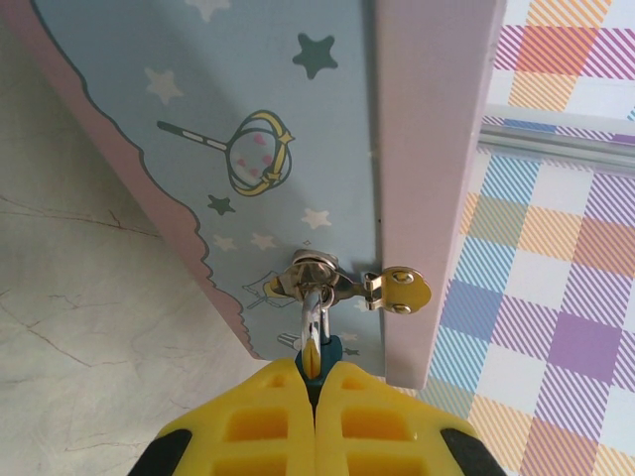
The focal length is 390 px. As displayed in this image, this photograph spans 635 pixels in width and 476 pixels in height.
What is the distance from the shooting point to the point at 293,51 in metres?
0.064

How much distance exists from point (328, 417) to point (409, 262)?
0.144 feet

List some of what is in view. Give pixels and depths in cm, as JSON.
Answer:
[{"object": "hasp", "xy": [319, 273], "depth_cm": 10.3}, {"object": "pale blue cartoon tin", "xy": [288, 119], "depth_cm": 7.5}]

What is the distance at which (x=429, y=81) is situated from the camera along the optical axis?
6.1 cm

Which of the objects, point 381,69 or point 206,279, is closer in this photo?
point 381,69

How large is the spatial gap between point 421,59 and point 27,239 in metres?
0.110

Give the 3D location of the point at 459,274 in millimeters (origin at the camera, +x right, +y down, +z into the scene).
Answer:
(272, 64, 713)

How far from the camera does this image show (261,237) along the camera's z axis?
10.5cm

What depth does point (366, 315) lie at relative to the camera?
0.121 metres

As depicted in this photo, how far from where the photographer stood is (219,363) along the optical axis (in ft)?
0.700

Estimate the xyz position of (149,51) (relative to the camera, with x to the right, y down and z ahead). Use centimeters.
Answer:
(-2.9, -3.4, 7.0)

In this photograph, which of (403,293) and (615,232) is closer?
(403,293)

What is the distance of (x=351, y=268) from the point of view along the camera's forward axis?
0.340ft

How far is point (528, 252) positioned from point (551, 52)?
32.5 cm

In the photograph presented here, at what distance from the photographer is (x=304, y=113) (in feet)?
0.238

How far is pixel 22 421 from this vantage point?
12.0 centimetres

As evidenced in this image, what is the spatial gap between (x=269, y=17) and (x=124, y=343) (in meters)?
0.133

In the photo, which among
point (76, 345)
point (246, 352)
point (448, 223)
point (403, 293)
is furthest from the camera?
point (246, 352)
